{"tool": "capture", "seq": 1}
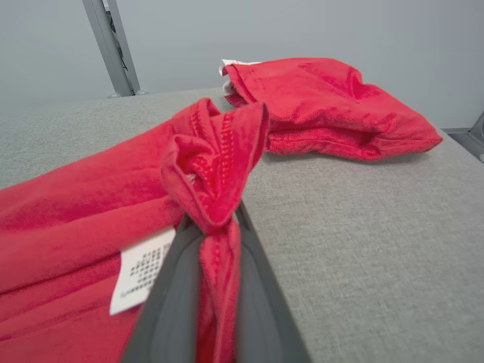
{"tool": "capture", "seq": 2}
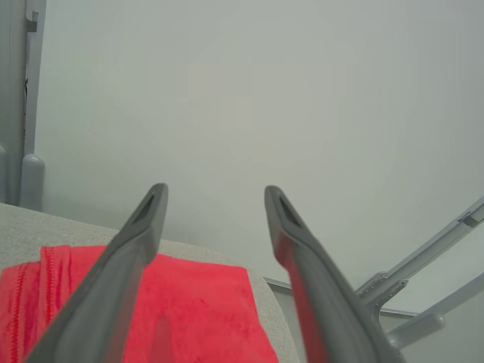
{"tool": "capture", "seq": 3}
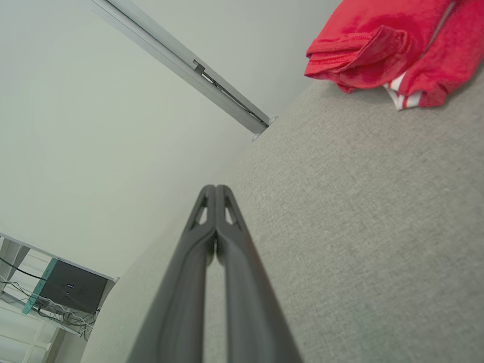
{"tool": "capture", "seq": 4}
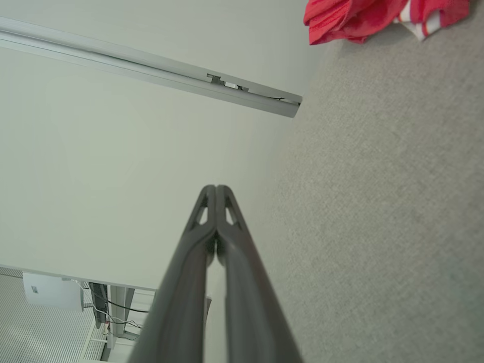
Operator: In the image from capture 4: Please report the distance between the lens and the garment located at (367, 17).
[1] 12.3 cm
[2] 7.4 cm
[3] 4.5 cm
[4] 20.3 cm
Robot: [4]
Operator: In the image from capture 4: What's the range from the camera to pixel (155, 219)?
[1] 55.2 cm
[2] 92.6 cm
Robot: [2]
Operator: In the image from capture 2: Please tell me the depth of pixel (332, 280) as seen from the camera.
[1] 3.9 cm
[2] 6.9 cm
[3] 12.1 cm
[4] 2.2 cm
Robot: [2]
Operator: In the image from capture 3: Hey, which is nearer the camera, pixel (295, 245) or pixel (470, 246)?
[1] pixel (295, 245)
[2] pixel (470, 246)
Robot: [2]
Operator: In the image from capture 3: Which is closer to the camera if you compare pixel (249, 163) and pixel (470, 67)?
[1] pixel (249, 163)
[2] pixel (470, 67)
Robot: [2]
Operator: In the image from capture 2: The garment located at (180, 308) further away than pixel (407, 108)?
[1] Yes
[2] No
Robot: [2]
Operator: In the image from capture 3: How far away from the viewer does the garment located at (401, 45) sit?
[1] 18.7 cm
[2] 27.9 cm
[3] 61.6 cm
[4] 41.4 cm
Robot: [1]
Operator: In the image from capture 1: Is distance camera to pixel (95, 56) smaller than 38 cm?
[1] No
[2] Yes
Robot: [1]
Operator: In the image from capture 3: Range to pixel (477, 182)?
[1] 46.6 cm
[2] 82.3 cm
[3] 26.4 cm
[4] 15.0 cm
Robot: [4]
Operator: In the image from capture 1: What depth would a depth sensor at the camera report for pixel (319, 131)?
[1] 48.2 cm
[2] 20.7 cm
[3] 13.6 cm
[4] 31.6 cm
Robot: [2]
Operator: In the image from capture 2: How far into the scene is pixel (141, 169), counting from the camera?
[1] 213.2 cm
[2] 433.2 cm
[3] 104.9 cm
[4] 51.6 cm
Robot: [4]
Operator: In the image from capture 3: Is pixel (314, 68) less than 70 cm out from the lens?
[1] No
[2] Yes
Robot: [2]
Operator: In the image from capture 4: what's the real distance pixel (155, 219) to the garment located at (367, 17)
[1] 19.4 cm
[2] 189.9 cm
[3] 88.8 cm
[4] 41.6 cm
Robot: [3]
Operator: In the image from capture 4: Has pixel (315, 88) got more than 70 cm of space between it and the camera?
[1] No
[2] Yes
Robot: [1]
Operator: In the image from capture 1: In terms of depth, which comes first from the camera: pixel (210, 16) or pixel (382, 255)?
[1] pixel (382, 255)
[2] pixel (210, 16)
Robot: [1]
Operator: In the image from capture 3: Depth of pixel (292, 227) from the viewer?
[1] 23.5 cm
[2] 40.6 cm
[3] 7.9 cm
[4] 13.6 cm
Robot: [1]
